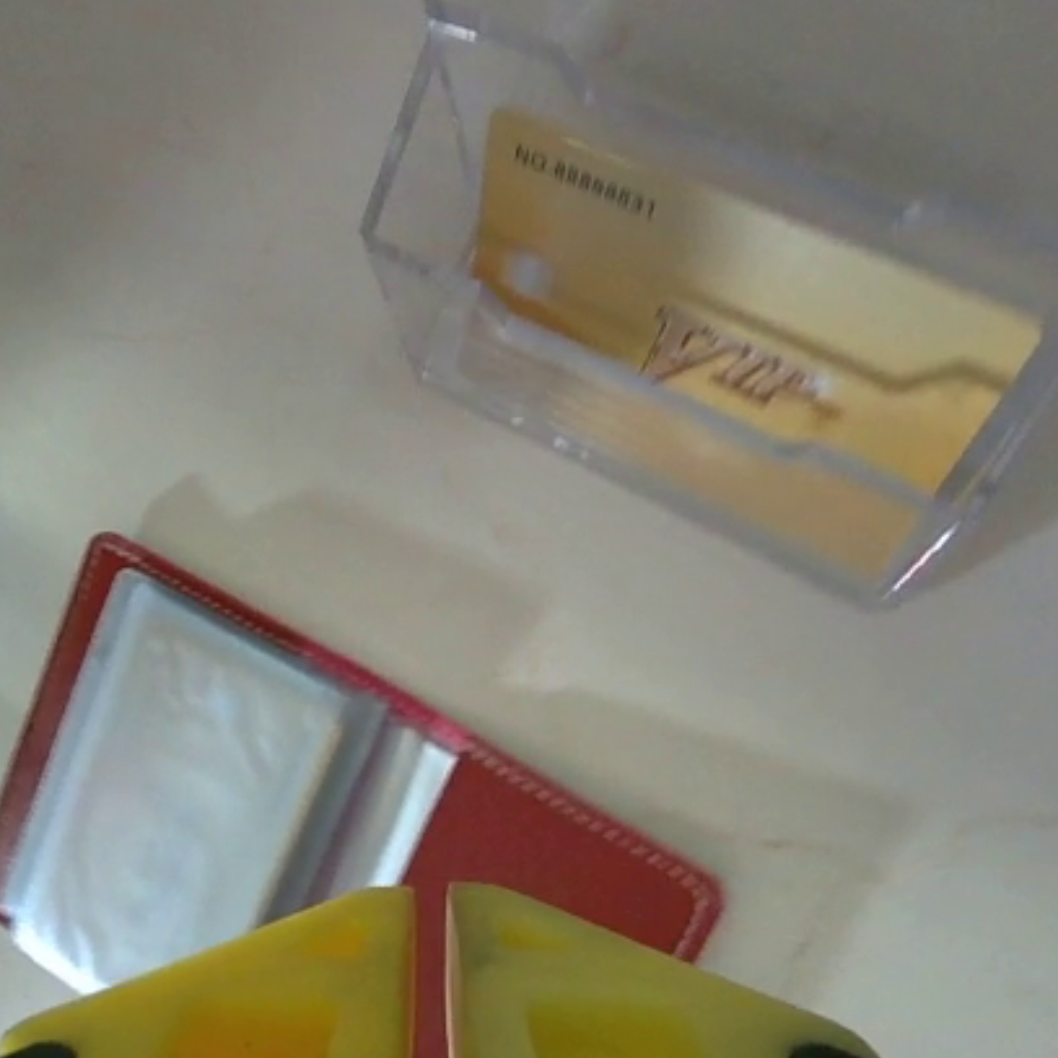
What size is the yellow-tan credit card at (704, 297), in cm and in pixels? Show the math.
True size ≈ 8.4 cm
Opposite edges: (482, 209), (988, 410)
Apparent size = √((988 - 482)² + (410 - 209)²) = 544 px
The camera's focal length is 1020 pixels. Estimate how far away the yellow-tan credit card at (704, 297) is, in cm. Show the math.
Depth = focal length · true size / apparent size = 1020 · 8.4 / 544 = 15.8 cm
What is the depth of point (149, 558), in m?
0.235
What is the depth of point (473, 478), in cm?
20.8
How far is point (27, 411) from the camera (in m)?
0.249
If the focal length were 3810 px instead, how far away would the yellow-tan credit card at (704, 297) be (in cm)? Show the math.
Depth = focal length · true size / apparent size = 3810 · 8.4 / 544 = 58.8 cm
